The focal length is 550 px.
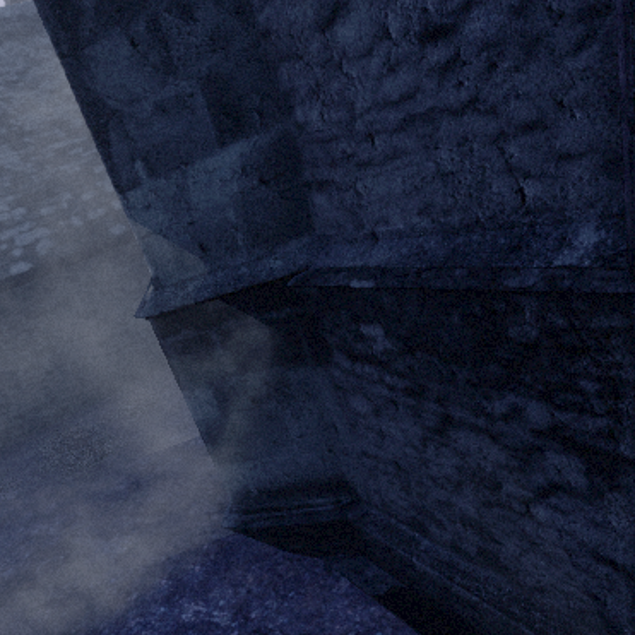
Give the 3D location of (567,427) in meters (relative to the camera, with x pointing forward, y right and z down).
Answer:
(2.44, 1.07, 0.49)

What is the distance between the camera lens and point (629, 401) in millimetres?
2173

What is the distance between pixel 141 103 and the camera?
12.4 feet

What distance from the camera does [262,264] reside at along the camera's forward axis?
3.92 metres

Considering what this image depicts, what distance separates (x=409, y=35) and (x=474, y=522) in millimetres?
2541

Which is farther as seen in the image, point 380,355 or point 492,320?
point 380,355

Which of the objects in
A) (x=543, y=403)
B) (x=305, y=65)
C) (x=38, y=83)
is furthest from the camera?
(x=38, y=83)

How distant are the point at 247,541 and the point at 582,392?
3.76 m

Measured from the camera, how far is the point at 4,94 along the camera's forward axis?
13.3 meters

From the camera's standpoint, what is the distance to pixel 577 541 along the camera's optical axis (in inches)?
103

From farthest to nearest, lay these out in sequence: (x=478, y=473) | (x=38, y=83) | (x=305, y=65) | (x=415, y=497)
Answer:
(x=38, y=83), (x=415, y=497), (x=305, y=65), (x=478, y=473)

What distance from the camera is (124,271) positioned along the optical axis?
36.6ft

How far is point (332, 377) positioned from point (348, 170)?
1.36m

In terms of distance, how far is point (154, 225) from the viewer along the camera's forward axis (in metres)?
4.05

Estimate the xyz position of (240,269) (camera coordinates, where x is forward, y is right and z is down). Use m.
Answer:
(3.97, -0.56, -0.31)

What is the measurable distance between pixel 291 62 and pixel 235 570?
400 centimetres

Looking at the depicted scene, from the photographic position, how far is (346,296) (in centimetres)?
338

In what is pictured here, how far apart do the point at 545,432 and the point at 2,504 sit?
7932 mm

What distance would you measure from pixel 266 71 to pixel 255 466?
2.89 m

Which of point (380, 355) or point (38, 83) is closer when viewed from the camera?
point (380, 355)

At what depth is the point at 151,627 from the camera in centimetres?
423

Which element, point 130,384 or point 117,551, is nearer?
point 117,551

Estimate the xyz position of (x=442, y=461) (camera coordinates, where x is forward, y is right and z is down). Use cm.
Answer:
(323, 73, 87)
